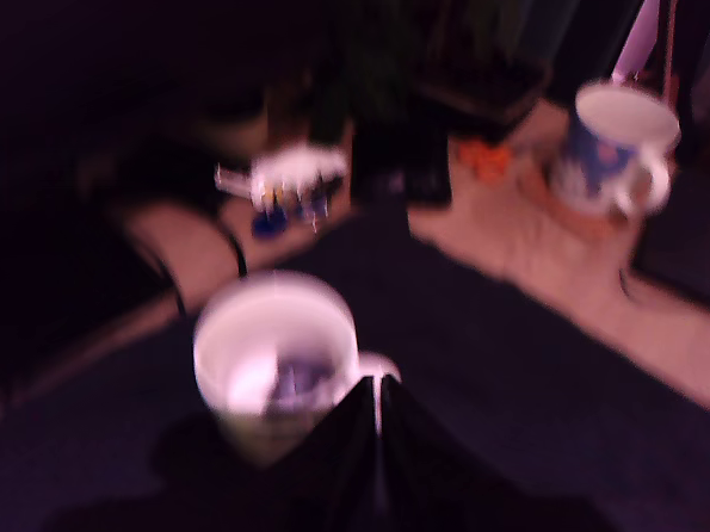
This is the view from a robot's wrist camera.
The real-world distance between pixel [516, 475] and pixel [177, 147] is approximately 37.1 cm.
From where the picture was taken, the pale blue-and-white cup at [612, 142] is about 41.1 cm away.
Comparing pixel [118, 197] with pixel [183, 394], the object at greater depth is pixel [118, 197].
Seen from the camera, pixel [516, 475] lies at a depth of 31.3 cm.
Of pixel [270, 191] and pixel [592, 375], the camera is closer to pixel [592, 375].
